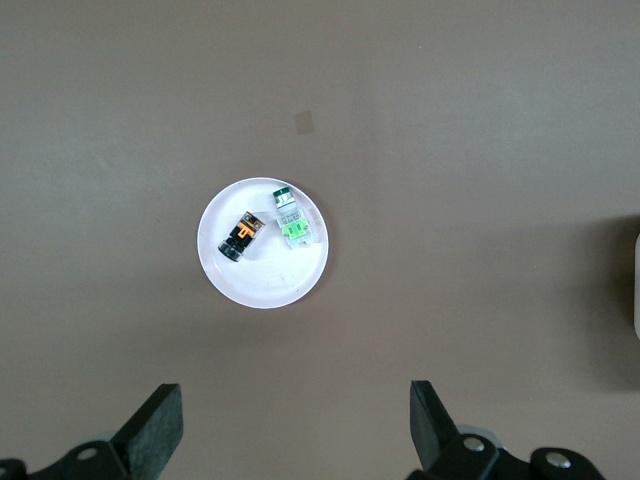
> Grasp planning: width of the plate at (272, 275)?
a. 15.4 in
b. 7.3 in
b
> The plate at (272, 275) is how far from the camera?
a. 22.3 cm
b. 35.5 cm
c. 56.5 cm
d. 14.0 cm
c
